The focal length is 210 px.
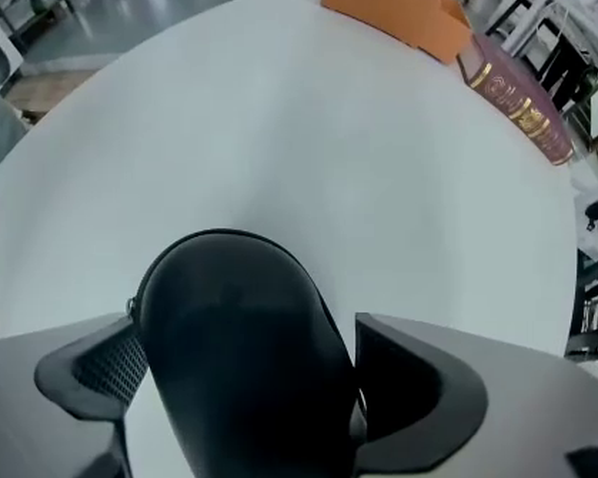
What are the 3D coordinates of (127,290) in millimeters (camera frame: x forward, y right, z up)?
(103, -100, -34)

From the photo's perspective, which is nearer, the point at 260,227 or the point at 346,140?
the point at 260,227

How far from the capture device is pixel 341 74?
0.574ft

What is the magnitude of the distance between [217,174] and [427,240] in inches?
6.09

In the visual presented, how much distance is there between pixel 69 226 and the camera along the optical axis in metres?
0.098

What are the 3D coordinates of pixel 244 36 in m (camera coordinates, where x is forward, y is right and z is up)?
(0.165, -0.048, 0.215)

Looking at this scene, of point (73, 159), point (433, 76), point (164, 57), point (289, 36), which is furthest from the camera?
point (433, 76)

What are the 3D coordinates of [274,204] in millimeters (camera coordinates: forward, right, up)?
(133, -15, 21)

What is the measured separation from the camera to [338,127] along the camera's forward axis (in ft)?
0.518

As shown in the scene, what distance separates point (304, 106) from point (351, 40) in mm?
145

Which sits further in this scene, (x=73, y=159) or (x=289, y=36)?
(x=289, y=36)

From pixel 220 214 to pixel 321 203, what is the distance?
65 mm

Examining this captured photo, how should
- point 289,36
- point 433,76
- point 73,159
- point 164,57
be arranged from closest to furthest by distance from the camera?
point 73,159 < point 164,57 < point 289,36 < point 433,76

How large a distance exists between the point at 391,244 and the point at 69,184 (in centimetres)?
24.0

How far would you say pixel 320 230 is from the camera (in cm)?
13.6

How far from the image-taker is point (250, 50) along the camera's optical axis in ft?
0.528

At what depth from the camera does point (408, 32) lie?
0.196 m

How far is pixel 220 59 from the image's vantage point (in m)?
0.152

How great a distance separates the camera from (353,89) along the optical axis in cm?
17.3

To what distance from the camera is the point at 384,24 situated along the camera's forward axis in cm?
19.8

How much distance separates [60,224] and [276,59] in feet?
0.773

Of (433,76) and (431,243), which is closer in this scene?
(431,243)
